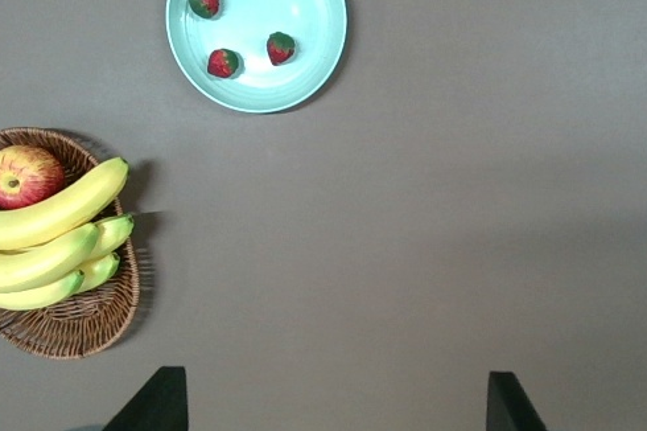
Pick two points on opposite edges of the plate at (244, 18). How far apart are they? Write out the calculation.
Physical span ≈ 19.7 cm
Opposite edges: (167, 18), (346, 18)
Apparent span = 346 − 167 = 179 px
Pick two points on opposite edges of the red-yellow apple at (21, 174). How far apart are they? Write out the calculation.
Physical span ≈ 6.5 cm
Opposite edges: (12, 145), (31, 204)
Apparent span = √((31 − 12)² + (204 − 145)²) = 62 px
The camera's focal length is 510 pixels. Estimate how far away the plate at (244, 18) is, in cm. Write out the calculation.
Depth = focal length × physical span / apparent span = 510 × 19.7 / 179 = 56.1 cm
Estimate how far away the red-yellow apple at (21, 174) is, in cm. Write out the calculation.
Depth = focal length × physical span / apparent span = 510 × 6.5 / 62 = 53.5 cm
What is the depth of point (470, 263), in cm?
62.3
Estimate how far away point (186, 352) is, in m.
0.65
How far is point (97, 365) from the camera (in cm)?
65.0
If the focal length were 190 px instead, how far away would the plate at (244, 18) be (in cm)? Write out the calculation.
Depth = focal length × physical span / apparent span = 190 × 19.7 / 179 = 20.9 cm
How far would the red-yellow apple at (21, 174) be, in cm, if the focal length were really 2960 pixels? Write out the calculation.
Depth = focal length × physical span / apparent span = 2960 × 6.5 / 62 = 310.3 cm
